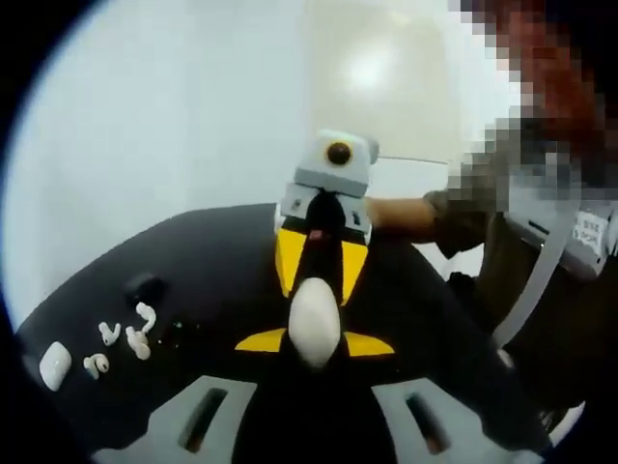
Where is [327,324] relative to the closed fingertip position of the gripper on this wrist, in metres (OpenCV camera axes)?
(0.009, -0.007, -0.028)

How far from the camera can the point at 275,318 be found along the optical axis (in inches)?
6.22

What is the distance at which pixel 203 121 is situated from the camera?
22.26 inches

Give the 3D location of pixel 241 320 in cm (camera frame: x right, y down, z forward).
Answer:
(-6.2, 6.9, 15.4)

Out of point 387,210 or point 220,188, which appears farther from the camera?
point 220,188

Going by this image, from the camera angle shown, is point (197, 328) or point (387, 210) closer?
point (197, 328)

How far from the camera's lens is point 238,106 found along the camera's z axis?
557 millimetres

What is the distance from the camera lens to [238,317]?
0.158 meters

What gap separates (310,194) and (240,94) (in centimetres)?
61.2

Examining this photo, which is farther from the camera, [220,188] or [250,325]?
[220,188]

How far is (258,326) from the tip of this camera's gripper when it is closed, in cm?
5.3

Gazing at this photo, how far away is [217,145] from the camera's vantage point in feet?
1.987

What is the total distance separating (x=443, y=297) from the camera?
0.163 meters

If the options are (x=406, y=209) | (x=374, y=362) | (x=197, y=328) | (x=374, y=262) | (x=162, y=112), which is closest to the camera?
(x=374, y=362)

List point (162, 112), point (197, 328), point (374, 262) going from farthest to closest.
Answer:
1. point (162, 112)
2. point (374, 262)
3. point (197, 328)

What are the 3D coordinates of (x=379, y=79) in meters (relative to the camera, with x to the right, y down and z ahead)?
(0.212, -0.530, 0.512)

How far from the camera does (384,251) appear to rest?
274 millimetres

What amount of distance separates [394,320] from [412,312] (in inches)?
0.77

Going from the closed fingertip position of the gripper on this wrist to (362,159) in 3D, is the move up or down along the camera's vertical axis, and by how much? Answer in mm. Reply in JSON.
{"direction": "up", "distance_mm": 130}

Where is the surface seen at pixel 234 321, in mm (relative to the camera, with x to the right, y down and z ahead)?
(-68, 70, 152)

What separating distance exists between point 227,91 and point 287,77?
21.4cm

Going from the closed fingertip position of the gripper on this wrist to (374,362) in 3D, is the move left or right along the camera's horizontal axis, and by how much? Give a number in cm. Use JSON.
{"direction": "right", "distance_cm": 2.8}

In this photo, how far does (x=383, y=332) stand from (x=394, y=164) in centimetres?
62.1

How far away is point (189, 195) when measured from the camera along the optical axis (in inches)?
26.23

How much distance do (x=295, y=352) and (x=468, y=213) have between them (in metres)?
0.333

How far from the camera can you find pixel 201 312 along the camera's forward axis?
16.0 cm

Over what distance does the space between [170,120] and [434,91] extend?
0.961 metres
